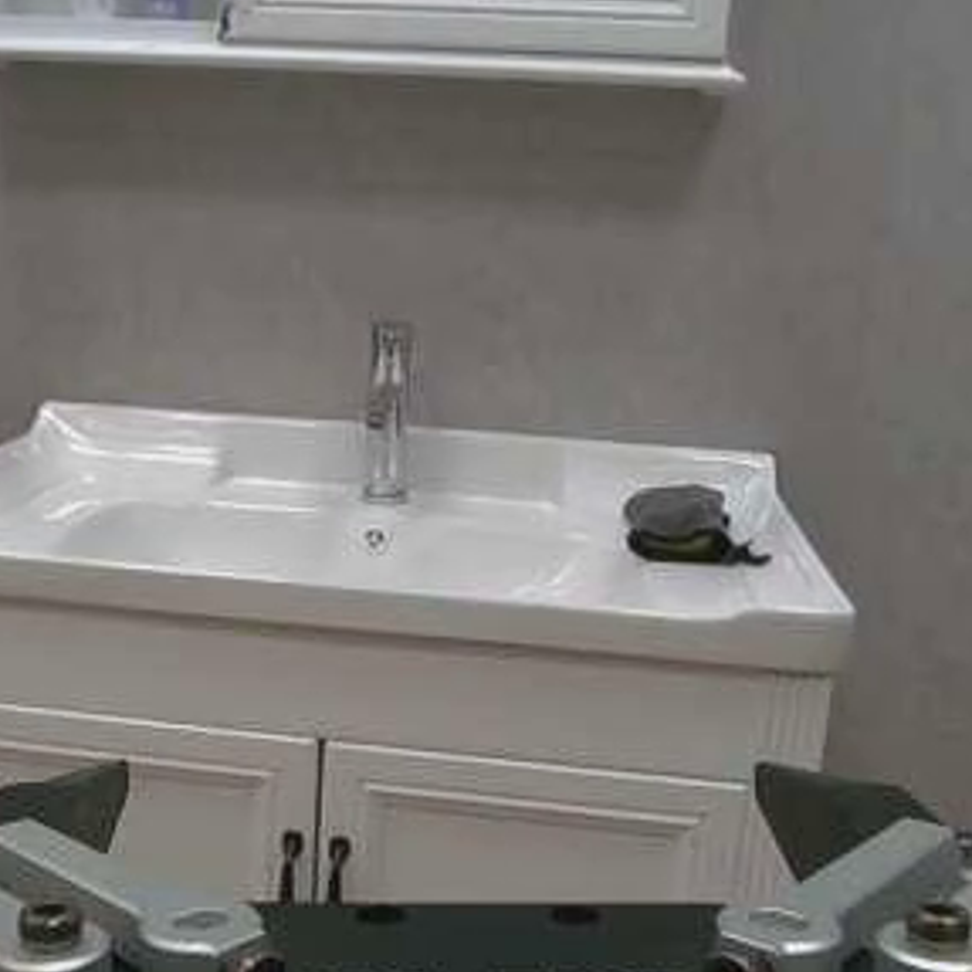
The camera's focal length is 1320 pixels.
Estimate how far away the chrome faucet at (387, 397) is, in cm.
133.5
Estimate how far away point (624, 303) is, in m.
1.32
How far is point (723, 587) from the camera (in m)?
1.10
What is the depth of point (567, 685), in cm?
95.7
